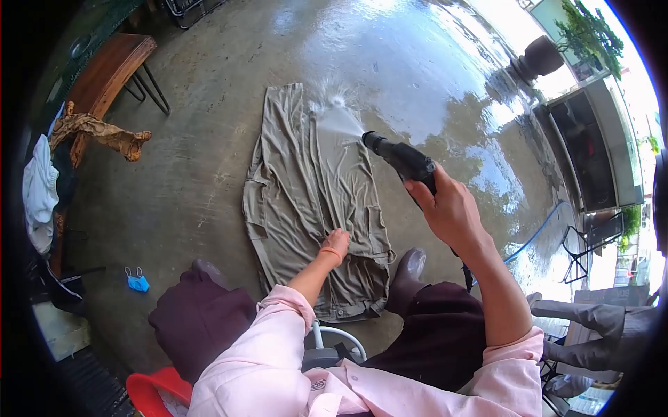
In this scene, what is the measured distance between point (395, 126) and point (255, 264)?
704 millimetres

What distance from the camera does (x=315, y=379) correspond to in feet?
0.688

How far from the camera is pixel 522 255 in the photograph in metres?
0.878

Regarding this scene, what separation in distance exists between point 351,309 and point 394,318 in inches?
7.52

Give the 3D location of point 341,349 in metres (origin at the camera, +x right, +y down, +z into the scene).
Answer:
(-0.008, 0.369, 0.451)

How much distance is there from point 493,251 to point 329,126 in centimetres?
65.4

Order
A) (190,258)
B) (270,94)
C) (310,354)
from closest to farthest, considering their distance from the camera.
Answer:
1. (310,354)
2. (190,258)
3. (270,94)

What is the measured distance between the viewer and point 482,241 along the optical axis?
220 mm

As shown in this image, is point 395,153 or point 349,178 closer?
point 395,153

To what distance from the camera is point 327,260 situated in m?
0.506

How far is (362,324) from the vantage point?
2.163 ft

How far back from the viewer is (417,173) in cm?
23.8

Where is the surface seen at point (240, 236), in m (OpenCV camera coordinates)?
(-0.327, 0.102, 0.610)

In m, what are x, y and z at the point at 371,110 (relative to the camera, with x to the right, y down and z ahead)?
(0.102, -0.360, 0.769)

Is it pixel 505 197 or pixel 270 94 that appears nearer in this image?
pixel 270 94

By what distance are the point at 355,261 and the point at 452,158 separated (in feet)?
1.949

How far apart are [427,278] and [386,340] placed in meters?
0.279

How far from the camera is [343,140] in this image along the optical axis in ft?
2.407

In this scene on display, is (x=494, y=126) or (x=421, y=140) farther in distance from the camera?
(x=494, y=126)

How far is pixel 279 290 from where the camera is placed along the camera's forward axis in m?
0.342

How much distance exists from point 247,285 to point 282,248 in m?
0.179

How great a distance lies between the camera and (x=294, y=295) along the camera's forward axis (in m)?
0.333

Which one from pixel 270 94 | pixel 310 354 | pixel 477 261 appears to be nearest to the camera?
pixel 477 261
